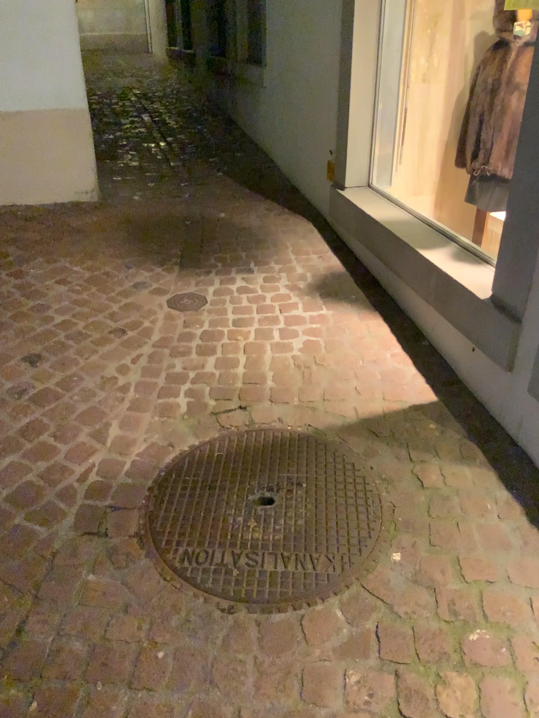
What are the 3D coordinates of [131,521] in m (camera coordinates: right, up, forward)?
(-0.39, -0.49, 1.73)

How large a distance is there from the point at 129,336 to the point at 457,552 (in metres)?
1.59

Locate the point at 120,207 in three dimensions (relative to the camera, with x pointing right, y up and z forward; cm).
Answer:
(-96, 94, 388)

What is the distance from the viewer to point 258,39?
4867mm

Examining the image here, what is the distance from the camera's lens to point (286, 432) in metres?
2.06

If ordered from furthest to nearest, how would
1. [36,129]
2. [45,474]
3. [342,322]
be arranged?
[36,129]
[342,322]
[45,474]

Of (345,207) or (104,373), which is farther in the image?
(345,207)

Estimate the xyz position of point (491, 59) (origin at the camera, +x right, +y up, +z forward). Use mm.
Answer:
(1119, 1468, 2996)

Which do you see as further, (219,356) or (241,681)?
(219,356)

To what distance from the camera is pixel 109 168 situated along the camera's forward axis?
4.62 metres

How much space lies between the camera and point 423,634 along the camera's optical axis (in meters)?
1.40

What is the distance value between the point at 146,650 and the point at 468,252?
1817mm

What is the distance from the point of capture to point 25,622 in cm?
145

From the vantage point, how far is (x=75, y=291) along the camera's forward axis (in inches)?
113

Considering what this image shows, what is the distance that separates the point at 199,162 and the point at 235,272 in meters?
2.11

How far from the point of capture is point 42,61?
3500 millimetres

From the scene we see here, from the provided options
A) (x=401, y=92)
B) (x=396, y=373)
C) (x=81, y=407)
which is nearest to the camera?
(x=81, y=407)

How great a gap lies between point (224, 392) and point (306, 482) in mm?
549

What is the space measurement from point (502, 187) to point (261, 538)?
2.21 metres

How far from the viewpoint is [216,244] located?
11.3ft

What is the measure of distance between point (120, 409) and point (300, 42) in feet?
9.59

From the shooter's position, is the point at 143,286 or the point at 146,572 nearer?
the point at 146,572

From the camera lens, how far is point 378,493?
1.80m
